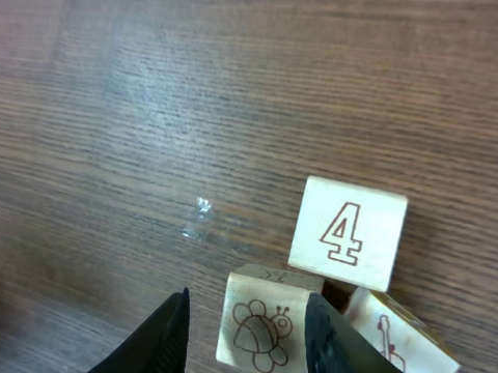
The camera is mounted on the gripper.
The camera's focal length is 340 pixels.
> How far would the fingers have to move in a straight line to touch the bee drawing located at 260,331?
16 millimeters
